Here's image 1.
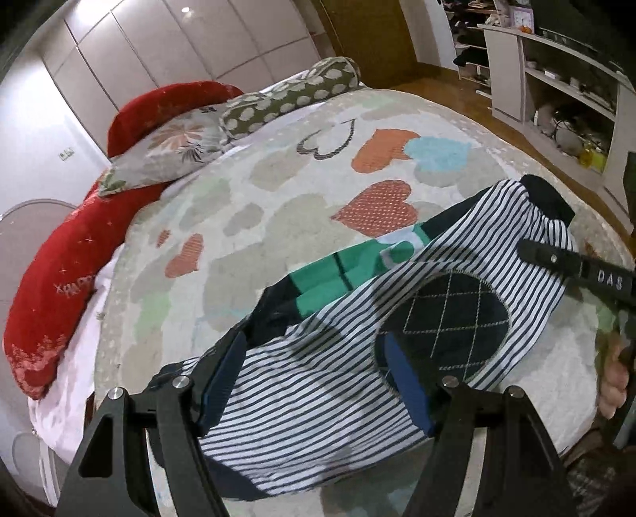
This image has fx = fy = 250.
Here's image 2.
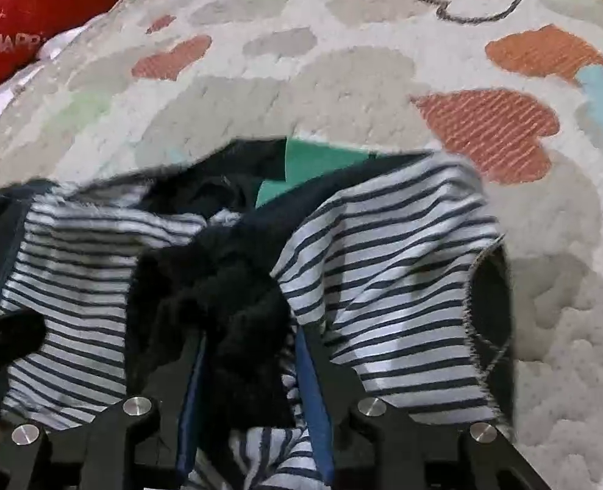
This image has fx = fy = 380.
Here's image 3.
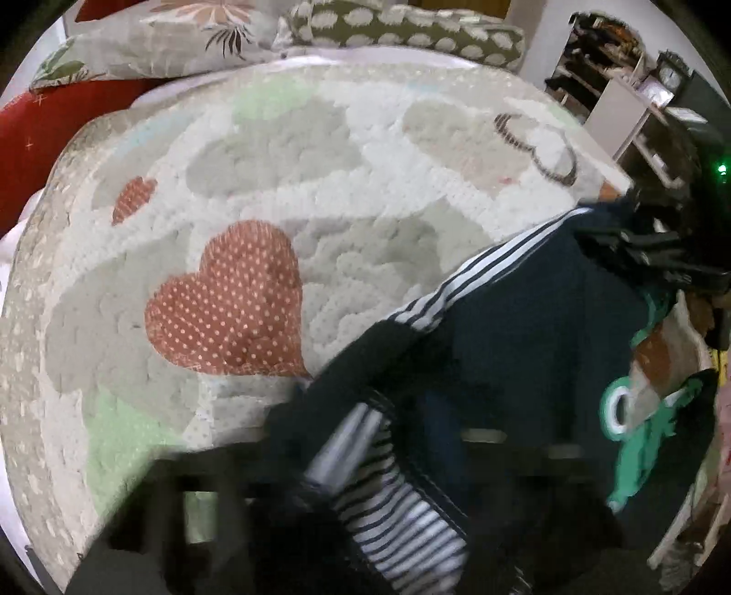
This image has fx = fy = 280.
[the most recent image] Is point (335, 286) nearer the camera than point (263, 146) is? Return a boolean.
true
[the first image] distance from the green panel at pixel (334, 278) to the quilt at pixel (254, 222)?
16.9 cm
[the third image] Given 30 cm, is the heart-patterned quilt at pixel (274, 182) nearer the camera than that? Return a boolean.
true
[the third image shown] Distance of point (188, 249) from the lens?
13.6 cm
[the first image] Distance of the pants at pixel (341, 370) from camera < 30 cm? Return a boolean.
true
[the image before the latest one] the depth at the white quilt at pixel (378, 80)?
23.4 cm
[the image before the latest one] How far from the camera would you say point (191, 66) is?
30.5 cm
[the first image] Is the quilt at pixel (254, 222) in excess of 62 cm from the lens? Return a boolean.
false
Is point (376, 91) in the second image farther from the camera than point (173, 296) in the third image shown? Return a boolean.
true
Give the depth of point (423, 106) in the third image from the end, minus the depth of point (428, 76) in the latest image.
11.2 cm
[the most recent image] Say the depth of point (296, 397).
11.3 cm
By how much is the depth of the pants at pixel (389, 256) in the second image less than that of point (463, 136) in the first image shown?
15.3 cm
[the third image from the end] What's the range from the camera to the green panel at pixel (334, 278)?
21.7 cm
